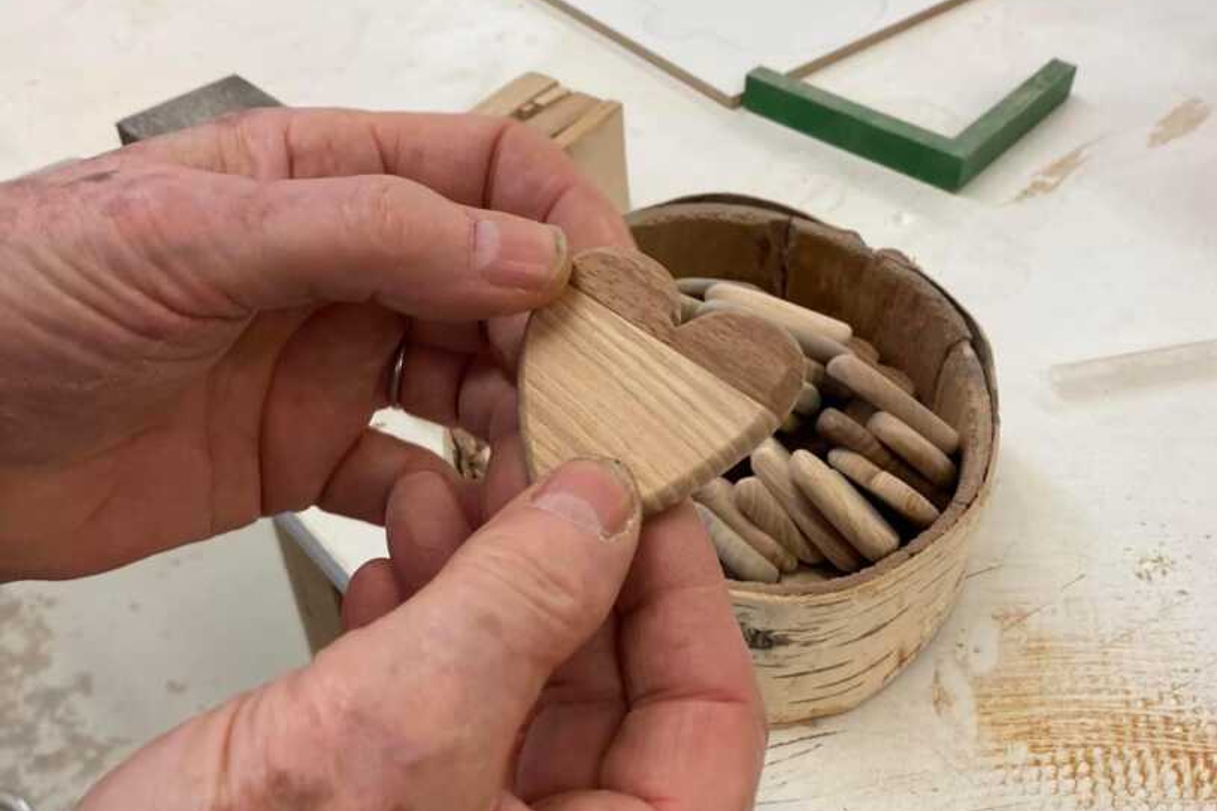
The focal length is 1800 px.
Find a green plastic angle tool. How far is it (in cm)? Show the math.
Location: (911, 138)
Edges: (742, 102), (1047, 115)
Apparent size = √((1047 − 742)² + (115 − 102)²) = 305 px
Physical size ≈ 12.5 cm
Distance = focal length × physical size / apparent size = 1800 × 12.5 / 305 = 73.8 cm
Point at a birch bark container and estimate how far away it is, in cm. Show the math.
Location: (944, 374)
Edges: (813, 220), (884, 683)
Apparent size = √((884 − 813)² + (683 − 220)²) = 468 px
Physical size ≈ 14.2 cm
Distance = focal length × physical size / apparent size = 1800 × 14.2 / 468 = 54.6 cm
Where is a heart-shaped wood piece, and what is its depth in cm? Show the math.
Location: (647, 381)
Edges: (526, 353), (790, 406)
Apparent size = √((790 − 526)² + (406 − 353)²) = 269 px
Physical size ≈ 7.4 cm
Distance = focal length × physical size / apparent size = 1800 × 7.4 / 269 = 49.5 cm
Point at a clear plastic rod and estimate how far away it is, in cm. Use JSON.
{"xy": [1193, 363], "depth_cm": 65.4}
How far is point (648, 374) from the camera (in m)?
0.492
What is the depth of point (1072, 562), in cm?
58.5
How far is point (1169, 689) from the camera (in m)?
0.549
